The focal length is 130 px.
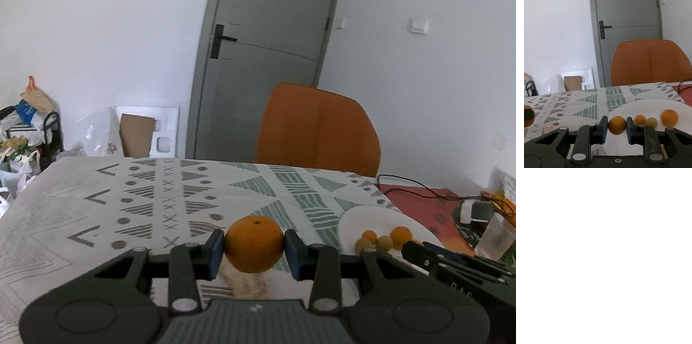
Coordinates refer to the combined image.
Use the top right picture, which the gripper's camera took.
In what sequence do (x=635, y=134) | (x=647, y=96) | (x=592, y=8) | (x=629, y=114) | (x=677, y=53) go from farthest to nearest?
(x=592, y=8) > (x=677, y=53) > (x=647, y=96) > (x=629, y=114) > (x=635, y=134)

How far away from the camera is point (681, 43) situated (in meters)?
1.128

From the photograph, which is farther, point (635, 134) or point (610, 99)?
point (610, 99)

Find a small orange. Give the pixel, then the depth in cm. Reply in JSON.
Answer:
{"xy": [617, 125], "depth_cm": 11.8}

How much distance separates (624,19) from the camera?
4.929 ft

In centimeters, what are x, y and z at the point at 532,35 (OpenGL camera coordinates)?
(-110.2, 69.0, -156.6)

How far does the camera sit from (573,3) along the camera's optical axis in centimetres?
143.6

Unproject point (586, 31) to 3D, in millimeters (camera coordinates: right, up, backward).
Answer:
(-279, 674, -1565)

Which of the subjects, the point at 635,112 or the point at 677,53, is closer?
the point at 635,112

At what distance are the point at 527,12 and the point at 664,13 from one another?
6.256ft

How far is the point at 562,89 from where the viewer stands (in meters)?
1.649

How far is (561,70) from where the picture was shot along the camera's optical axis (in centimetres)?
173.9

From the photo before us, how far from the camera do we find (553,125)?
307 millimetres

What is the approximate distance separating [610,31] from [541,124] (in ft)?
4.843

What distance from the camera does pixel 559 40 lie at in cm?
160.1

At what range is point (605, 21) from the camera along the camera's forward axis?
1510 mm

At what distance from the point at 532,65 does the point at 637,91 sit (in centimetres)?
179.0

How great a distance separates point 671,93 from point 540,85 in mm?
1886
